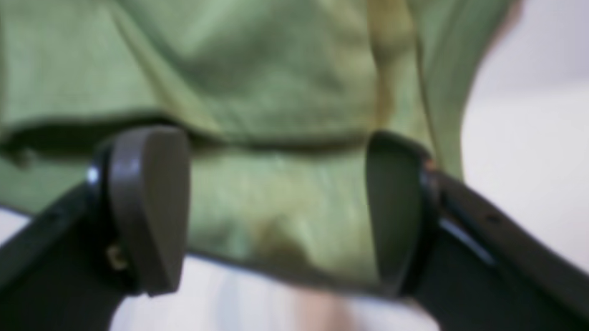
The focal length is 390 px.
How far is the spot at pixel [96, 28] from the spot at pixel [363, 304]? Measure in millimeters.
166
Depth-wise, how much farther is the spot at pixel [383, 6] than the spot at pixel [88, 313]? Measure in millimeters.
113
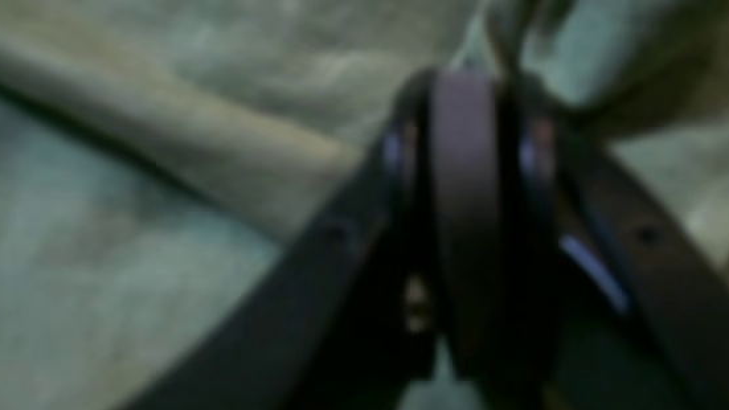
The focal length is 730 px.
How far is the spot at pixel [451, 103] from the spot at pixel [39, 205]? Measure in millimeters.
92
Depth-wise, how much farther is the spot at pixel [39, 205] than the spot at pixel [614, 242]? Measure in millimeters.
74
